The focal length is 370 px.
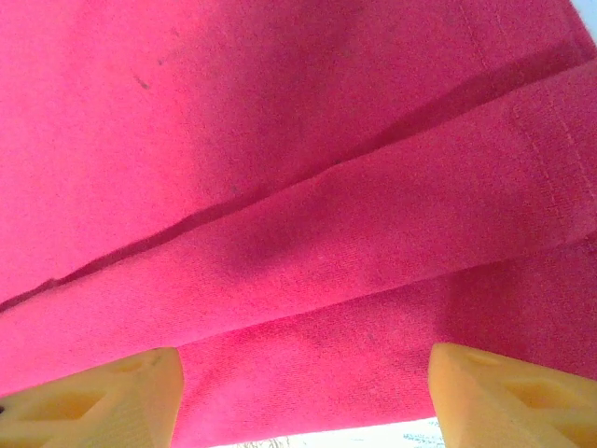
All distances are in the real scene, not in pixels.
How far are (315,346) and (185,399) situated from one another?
2.37 inches

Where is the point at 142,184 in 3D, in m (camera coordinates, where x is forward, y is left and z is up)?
(0.143, 0.063, 0.016)

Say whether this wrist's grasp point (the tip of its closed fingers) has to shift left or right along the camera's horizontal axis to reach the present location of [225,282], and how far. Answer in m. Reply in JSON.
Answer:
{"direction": "left", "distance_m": 0.026}

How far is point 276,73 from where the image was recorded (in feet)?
0.387

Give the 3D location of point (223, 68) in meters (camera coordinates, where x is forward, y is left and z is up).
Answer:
(0.125, 0.027, 0.053)

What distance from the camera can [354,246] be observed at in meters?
0.104

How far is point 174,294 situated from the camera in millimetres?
129

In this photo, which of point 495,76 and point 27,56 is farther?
point 27,56

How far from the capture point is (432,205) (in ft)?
0.318

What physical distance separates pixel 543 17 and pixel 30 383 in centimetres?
23.7

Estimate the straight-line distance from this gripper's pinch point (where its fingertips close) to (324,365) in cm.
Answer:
2.8

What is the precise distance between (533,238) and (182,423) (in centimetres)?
13.8

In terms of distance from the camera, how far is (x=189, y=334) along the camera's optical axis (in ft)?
0.430

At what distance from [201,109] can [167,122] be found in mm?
16

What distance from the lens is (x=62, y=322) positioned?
15.3cm

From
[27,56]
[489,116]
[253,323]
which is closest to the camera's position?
[489,116]

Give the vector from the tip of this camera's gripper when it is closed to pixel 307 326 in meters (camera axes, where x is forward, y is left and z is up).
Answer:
(0.027, -0.001, 0.002)

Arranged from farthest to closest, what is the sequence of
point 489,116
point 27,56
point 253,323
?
point 27,56 > point 253,323 > point 489,116

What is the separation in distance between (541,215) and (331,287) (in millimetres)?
59

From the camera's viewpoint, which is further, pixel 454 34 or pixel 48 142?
pixel 48 142

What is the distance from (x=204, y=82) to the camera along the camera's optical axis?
128 mm

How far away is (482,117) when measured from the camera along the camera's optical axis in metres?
0.094

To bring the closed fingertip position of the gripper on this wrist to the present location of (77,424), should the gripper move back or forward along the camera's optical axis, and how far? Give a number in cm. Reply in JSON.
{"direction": "back", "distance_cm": 3.5}

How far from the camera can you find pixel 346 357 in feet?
0.381

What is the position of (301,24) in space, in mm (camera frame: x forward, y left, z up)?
(113, 0, 62)

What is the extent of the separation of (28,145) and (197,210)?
95 millimetres
